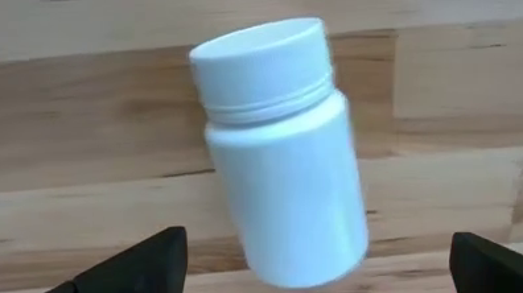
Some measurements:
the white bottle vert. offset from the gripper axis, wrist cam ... 2.6 centimeters up.
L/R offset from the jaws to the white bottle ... 1.1 centimeters left.
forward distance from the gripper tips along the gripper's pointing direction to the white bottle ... 0.5 centimeters.
